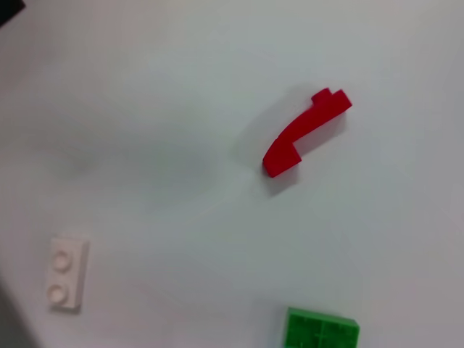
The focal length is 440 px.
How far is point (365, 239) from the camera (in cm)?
20.6
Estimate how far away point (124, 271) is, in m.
0.214
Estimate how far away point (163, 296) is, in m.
0.212
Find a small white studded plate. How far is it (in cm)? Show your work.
Location: (66, 273)
Opposite edges: (48, 272), (84, 277)
Apparent span = sqrt((84 - 48)**2 + (277 - 272)**2) = 36 px
Real span ~ 1.7 cm
Distance = focal length * real span / apparent span = 440 * 1.7 / 36 = 20.8 cm
